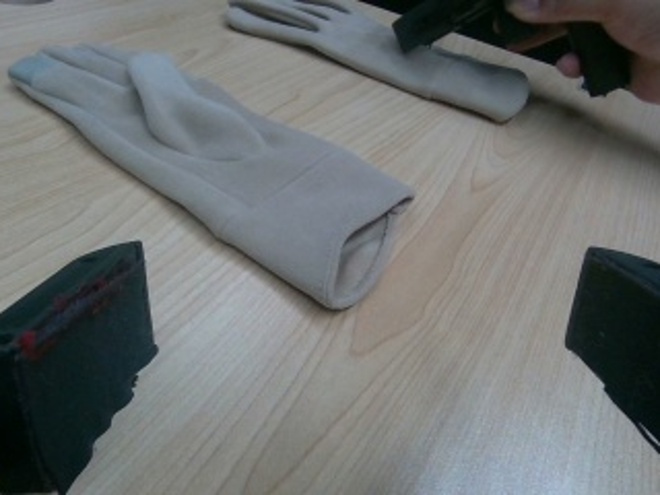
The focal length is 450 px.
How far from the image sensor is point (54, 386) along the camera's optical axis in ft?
0.207

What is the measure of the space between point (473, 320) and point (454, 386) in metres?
0.032

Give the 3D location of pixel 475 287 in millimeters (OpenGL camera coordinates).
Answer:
(61, -17, -190)

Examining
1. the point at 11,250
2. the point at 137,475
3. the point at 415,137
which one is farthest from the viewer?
the point at 415,137

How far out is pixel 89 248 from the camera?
0.573 feet

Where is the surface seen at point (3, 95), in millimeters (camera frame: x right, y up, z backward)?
(-184, 85, -244)

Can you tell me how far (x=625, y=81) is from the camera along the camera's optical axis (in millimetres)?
290

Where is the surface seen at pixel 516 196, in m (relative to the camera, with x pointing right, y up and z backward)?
(0.100, 0.027, -0.243)

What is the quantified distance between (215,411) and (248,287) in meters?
0.050

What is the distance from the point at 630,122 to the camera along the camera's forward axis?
1.101ft

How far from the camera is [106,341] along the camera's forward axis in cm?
7.6

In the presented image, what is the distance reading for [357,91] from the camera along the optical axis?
1.014 ft

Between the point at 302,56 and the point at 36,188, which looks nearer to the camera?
the point at 36,188

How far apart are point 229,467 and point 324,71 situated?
0.280 metres

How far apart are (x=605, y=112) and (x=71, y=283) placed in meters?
0.386

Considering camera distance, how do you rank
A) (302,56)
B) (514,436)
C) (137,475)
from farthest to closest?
(302,56)
(514,436)
(137,475)

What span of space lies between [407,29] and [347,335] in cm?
24.5

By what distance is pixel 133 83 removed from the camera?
0.243 metres

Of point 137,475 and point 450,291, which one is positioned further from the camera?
point 450,291

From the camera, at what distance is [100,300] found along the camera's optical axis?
7.4cm

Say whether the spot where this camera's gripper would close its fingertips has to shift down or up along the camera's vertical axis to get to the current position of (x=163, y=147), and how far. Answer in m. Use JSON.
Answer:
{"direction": "up", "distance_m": 0.059}

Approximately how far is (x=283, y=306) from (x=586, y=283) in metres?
0.107

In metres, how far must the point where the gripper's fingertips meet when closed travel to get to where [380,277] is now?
0.075

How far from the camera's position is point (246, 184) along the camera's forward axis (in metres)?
0.211

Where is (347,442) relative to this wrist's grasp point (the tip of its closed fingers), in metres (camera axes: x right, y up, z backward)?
(-0.001, -0.051, -0.021)

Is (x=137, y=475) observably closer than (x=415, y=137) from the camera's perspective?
Yes

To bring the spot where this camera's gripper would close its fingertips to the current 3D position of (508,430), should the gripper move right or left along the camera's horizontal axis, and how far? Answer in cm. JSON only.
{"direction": "right", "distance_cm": 5.1}
